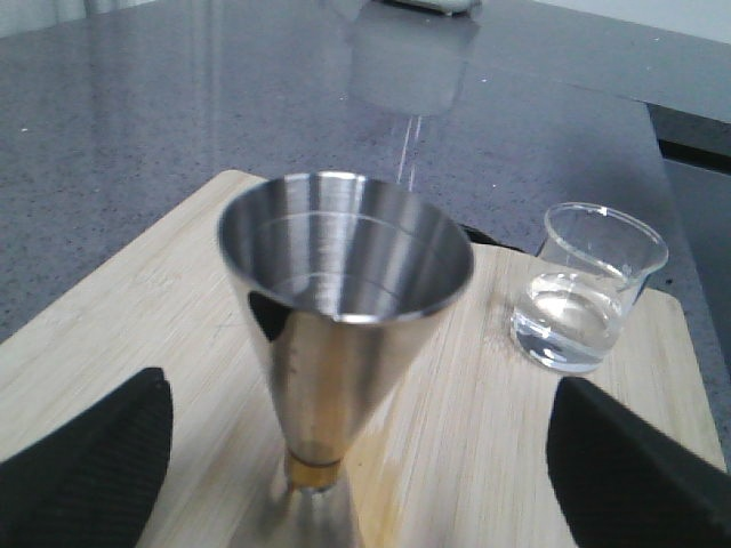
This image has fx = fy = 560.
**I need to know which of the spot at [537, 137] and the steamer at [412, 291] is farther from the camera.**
I can't spot any steamer.

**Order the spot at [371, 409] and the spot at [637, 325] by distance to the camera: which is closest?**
The spot at [371, 409]

